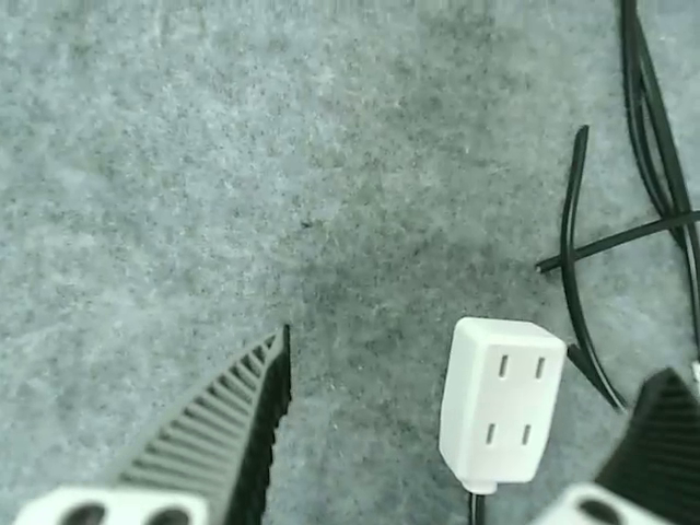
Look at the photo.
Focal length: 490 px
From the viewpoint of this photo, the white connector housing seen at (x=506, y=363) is 14.5 cm away.
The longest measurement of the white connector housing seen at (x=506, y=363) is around 5.7 cm.
